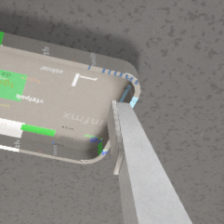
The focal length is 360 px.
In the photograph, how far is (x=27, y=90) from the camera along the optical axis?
0.863 feet

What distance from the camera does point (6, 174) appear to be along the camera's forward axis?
1.124 feet

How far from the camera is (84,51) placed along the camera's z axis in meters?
0.244

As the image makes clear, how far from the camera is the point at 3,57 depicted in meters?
0.238
